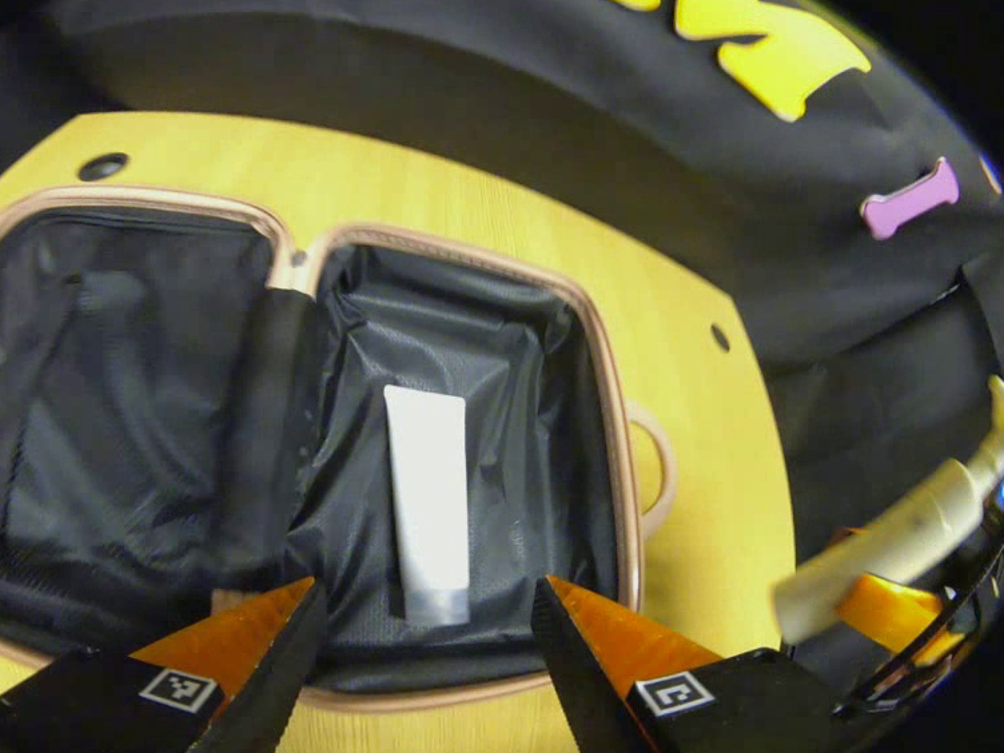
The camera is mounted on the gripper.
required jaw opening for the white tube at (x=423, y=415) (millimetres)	45
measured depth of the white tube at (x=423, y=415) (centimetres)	27.1
